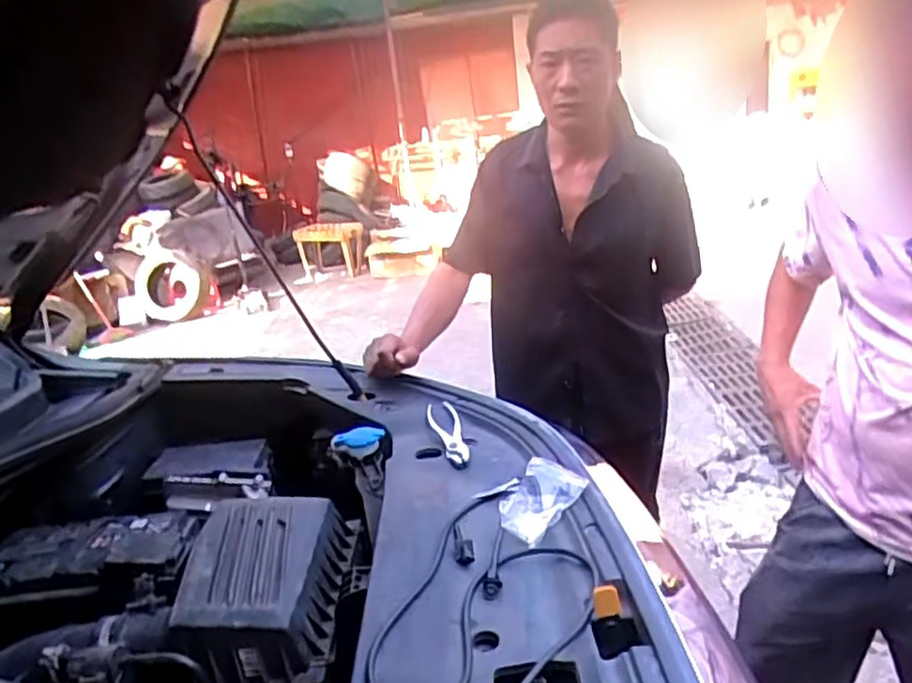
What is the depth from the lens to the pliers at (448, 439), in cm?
105.3
